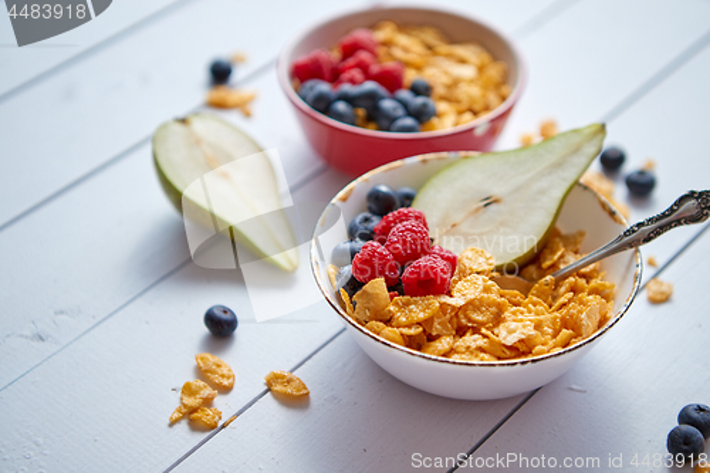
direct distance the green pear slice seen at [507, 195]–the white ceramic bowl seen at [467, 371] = 0.116 m
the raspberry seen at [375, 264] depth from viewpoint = 0.483 m
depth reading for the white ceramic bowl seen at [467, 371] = 0.452 m
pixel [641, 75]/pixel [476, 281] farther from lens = Pixel [641, 75]
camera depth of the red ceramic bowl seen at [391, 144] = 0.572 m
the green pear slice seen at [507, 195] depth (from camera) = 0.532 m
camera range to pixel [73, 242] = 0.571 m
